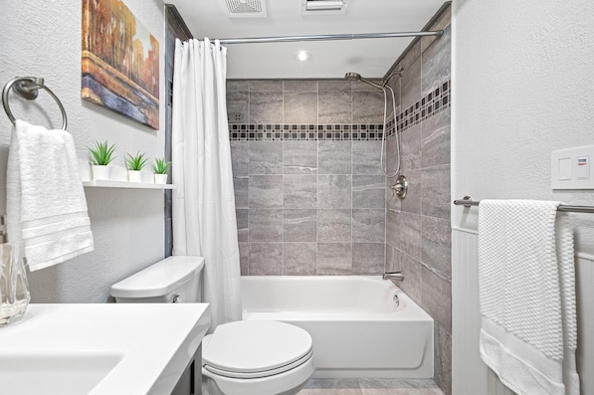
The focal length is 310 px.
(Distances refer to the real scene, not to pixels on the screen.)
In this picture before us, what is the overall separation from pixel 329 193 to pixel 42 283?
2170 millimetres

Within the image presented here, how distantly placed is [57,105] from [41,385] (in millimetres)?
798

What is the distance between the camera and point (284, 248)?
2.74 m

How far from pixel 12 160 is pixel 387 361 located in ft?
6.70

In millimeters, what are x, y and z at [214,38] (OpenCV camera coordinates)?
(-566, -1087, 2065)

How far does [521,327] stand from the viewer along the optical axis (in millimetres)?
1034

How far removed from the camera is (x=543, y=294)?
0.96m

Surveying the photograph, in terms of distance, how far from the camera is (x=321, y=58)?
2.32 meters

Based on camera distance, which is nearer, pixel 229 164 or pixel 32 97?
pixel 32 97

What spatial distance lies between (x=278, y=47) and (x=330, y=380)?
7.32ft

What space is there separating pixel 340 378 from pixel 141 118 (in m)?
1.87

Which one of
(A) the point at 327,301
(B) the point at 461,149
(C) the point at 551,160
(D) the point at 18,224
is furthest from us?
(A) the point at 327,301

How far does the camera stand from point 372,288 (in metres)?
2.60

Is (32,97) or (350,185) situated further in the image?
(350,185)

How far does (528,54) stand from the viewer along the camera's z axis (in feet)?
3.73

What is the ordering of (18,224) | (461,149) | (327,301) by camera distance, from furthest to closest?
(327,301) → (461,149) → (18,224)

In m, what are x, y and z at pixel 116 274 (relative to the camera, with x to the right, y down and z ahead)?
(-0.72, 0.31, 1.21)

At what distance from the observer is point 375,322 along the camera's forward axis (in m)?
1.88

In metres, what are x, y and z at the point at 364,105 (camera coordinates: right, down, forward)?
(0.61, -0.83, 2.78)

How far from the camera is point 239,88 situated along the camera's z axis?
274 centimetres

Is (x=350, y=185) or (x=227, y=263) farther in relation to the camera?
(x=350, y=185)

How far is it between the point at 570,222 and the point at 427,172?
3.48 ft

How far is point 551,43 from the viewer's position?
1.03 meters
